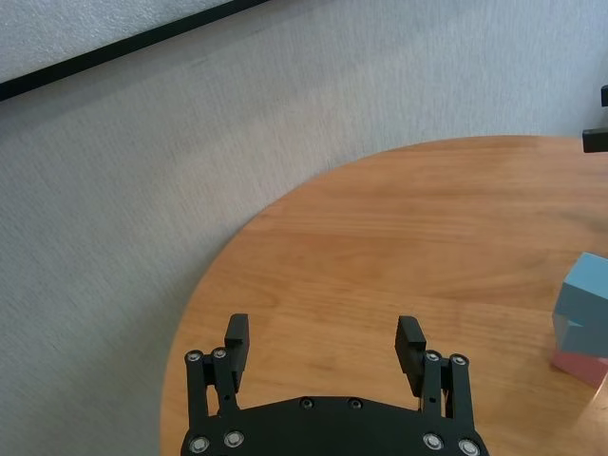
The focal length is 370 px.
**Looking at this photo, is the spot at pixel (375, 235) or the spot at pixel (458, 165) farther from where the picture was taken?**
spot at pixel (458, 165)

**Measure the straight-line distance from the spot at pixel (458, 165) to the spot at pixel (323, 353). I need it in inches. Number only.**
12.5

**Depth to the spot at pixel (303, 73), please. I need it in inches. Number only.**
19.2

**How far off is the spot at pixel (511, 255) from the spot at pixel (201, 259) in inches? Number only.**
14.1

